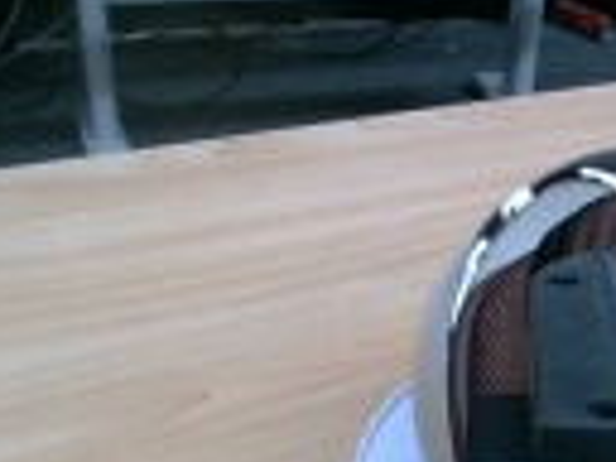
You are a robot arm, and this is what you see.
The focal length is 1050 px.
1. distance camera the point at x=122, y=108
2018 mm
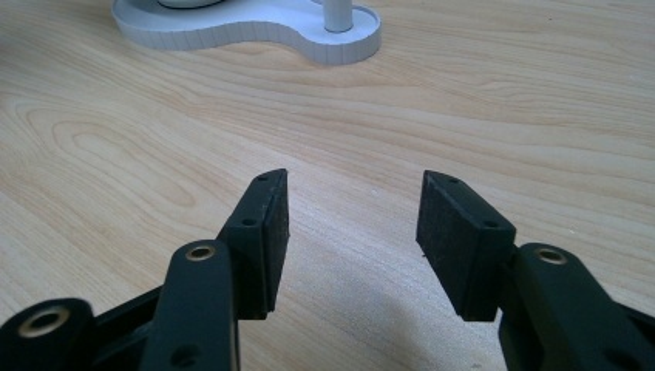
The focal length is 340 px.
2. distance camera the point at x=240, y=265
74 mm
